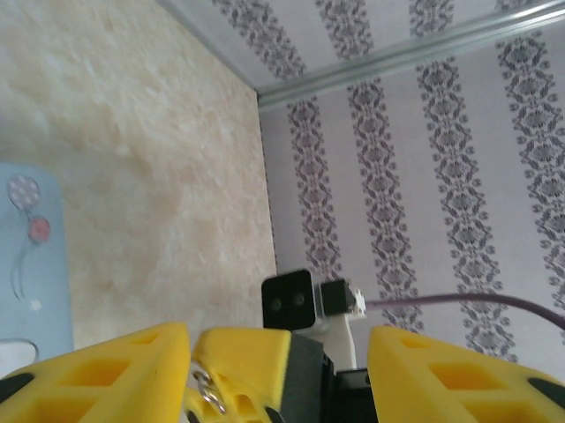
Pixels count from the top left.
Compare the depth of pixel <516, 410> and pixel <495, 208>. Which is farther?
Pixel <495, 208>.
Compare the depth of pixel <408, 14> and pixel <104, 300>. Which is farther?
Pixel <408, 14>.
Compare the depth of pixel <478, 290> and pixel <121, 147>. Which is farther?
Pixel <478, 290>.
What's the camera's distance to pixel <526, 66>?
Roughly 59.6 centimeters.
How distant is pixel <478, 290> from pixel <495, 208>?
Roughly 14.5 centimeters.
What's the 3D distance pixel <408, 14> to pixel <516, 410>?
Roughly 65.9 centimeters.
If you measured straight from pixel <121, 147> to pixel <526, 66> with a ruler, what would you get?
Roughly 66.8 centimeters.
